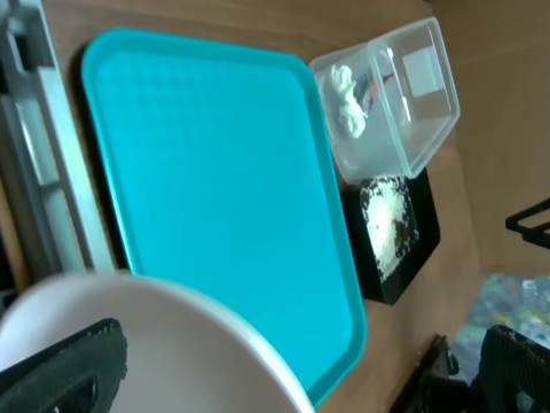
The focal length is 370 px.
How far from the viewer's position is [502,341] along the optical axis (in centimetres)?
8.3

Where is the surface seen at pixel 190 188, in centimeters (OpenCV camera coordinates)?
(-7.7, -1.6, 35.2)

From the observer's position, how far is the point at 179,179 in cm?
34.4

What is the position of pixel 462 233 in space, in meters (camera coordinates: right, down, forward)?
(0.497, 0.071, 0.948)

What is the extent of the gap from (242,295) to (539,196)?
0.90 metres

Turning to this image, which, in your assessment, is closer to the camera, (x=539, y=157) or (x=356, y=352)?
(x=356, y=352)

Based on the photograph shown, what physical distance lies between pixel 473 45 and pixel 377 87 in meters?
0.68

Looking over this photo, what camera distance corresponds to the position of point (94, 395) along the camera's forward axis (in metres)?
0.09

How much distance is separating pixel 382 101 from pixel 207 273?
284 mm

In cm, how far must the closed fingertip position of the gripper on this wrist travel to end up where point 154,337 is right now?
11.0

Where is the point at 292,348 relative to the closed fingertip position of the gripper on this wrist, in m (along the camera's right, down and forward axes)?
(0.014, 0.129, 0.332)

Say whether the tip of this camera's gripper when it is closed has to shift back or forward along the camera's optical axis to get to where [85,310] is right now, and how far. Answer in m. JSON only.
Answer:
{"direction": "forward", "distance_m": 0.095}

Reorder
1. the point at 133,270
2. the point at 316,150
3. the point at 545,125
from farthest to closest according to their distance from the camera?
1. the point at 545,125
2. the point at 316,150
3. the point at 133,270

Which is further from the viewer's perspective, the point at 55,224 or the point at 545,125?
the point at 545,125

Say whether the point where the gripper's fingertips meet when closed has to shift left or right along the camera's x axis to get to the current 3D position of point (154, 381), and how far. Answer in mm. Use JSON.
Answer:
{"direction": "left", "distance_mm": 66}

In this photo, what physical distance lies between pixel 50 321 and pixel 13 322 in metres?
0.02

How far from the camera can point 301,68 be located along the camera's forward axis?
47.6cm

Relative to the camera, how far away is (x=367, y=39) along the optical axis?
659 mm

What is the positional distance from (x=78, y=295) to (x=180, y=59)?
9.83 inches

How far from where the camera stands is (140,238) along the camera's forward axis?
0.31m

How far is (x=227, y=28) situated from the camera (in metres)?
0.41

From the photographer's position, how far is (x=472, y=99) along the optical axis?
0.96m

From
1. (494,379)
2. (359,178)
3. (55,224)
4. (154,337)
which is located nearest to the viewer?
(494,379)

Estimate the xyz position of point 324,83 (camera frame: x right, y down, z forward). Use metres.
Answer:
(0.071, -0.173, 0.519)

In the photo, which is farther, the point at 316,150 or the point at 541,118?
the point at 541,118

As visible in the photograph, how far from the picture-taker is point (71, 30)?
293 millimetres

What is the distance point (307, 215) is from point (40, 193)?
31.5cm
